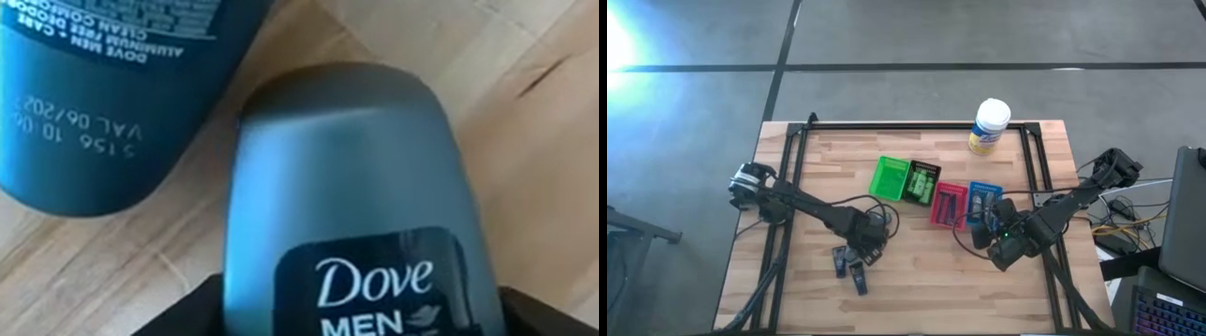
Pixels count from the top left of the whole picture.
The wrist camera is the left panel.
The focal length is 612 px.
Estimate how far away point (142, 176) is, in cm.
9.3
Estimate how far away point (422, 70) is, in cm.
11.4
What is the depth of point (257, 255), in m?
0.086
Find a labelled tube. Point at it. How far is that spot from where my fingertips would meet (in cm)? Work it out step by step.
Where the fingertips would meet: pixel (360, 308), depth: about 11.0 cm
Labelled tube: pixel (262, 329), depth: about 8.4 cm
Forward = object depth - fingertip depth = 8.4 - 11.0 = -2.6 cm
Right of the fingertips: about -1.6 cm
Down from the fingertips: about -0.1 cm
Straight-line distance = sqrt(forward^2 + right^2 + down^2) = sqrt((-2.6)^2 + (-1.6)^2 + (-0.1)^2) = 3.1 cm
